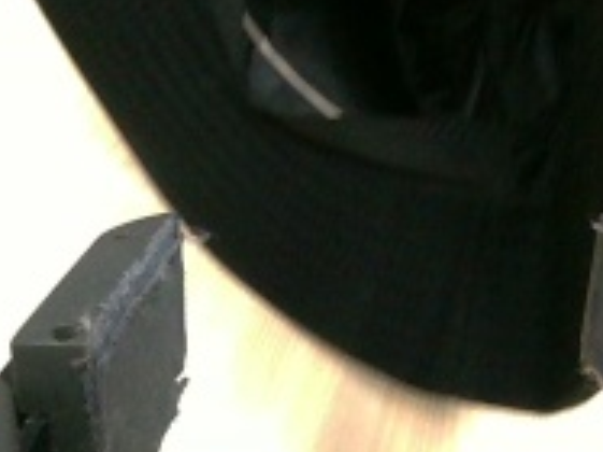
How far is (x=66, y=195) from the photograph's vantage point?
32.1 cm

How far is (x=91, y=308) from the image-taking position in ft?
0.25

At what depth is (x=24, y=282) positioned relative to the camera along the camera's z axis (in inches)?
11.34

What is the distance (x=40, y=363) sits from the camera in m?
0.07

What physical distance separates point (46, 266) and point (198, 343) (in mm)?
77

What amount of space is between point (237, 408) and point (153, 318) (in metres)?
0.17

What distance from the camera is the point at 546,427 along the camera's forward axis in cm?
23.7

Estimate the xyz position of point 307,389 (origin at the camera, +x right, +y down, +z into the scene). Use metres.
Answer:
(0.003, 0.058, 0.251)

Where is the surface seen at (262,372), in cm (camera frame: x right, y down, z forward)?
(-1.4, 5.3, 25.6)

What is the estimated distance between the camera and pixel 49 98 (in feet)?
1.21

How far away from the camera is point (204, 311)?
0.901 feet

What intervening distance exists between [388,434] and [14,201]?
19.6 centimetres

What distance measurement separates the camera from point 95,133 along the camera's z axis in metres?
0.35

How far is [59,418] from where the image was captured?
7.2 cm

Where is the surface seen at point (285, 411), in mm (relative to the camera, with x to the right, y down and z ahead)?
(-5, 65, 246)

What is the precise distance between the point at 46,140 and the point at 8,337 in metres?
0.11
